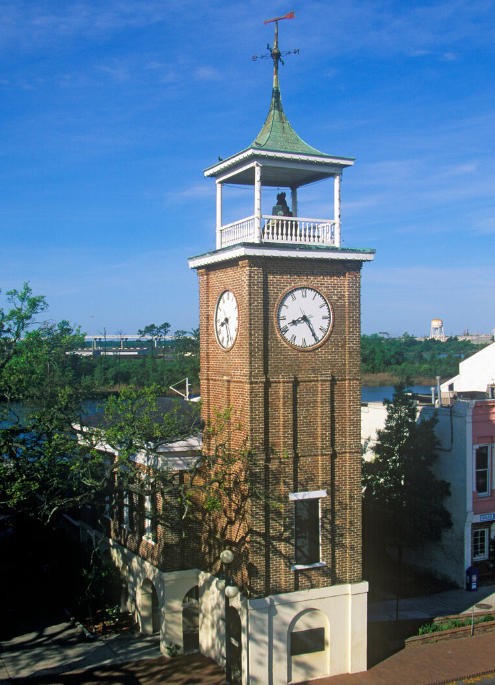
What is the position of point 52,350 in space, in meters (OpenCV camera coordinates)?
(-9.02, 0.39, 30.80)

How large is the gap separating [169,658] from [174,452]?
6187 mm

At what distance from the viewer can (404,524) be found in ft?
83.5

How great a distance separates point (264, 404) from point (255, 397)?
12.8 inches

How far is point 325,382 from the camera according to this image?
1894 cm

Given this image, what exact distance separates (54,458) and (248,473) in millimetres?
7267

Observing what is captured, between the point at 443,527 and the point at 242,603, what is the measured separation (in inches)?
467

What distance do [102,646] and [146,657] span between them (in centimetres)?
179

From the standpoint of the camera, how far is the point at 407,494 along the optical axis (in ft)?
86.0

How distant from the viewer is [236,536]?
740 inches

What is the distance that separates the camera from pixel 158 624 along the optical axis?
2253cm

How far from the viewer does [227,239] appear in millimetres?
20109

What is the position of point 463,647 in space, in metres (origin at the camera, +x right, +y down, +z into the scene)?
(6.84, 9.68, 21.09)

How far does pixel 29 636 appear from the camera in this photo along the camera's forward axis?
22.2 m

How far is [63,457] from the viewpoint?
22922 mm

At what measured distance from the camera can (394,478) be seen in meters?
26.9

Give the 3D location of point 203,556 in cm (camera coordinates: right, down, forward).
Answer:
(-138, 672, 2092)

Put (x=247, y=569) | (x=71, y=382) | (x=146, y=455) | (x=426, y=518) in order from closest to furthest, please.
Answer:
(x=247, y=569) < (x=146, y=455) < (x=426, y=518) < (x=71, y=382)

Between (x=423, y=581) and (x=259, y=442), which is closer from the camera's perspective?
(x=259, y=442)

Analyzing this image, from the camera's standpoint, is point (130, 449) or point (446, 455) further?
point (446, 455)

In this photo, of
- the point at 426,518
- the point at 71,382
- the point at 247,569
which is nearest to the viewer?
the point at 247,569

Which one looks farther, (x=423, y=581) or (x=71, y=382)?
(x=71, y=382)

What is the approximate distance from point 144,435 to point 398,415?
1252cm
